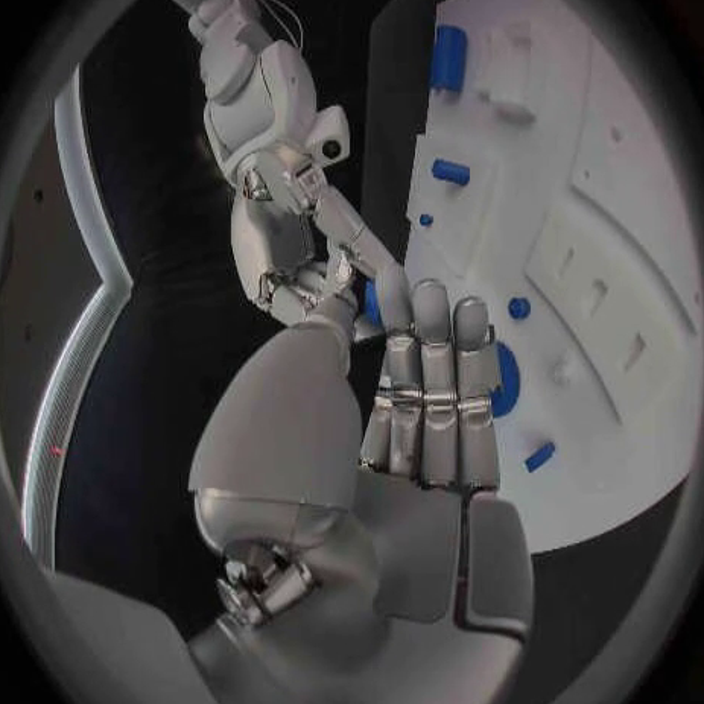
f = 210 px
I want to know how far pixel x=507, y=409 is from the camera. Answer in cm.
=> I'd say 15.4 centimeters.
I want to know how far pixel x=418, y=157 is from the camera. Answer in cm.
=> I'd say 23.3 centimeters.
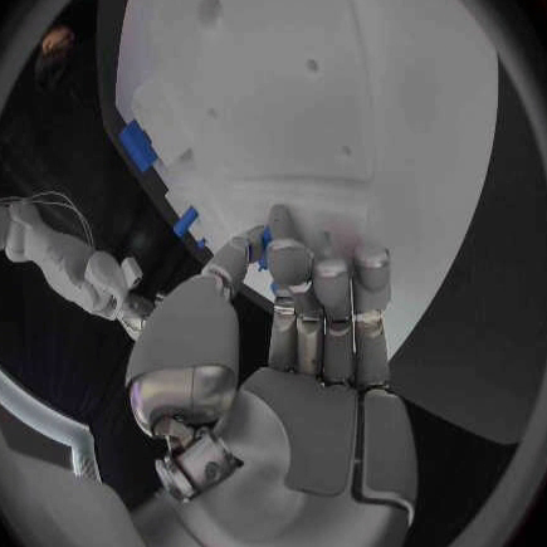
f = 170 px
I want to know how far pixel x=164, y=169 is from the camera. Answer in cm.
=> I'd say 21.9 centimeters.
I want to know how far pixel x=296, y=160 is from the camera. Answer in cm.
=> I'd say 8.1 centimeters.
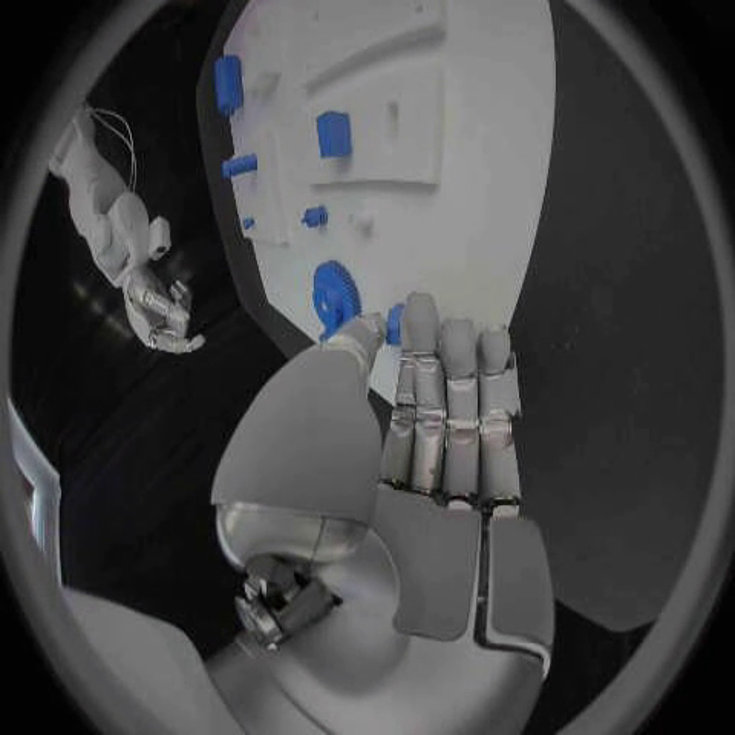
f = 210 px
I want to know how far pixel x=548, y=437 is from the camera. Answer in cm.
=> I'd say 11.0 centimeters.
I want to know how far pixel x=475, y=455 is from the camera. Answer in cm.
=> I'd say 8.9 centimeters.
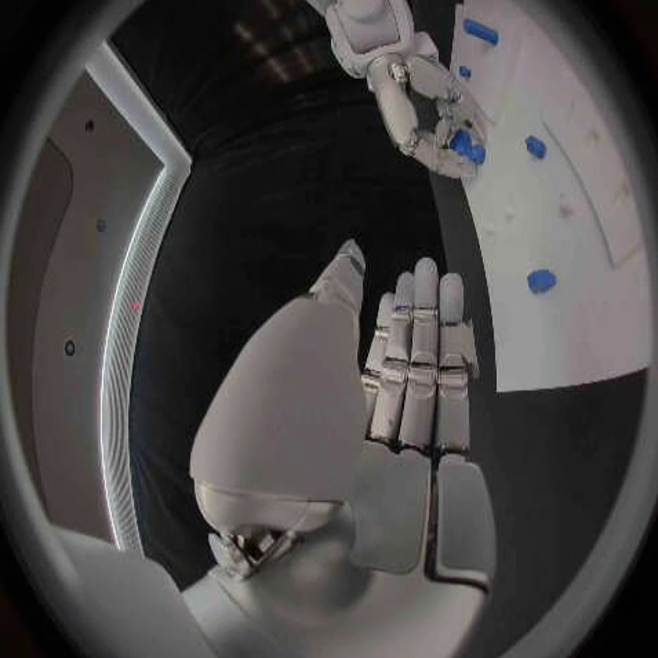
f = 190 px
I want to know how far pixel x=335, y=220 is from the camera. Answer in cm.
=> I'd say 69.0 centimeters.
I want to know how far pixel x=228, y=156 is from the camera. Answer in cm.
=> I'd say 103.0 centimeters.
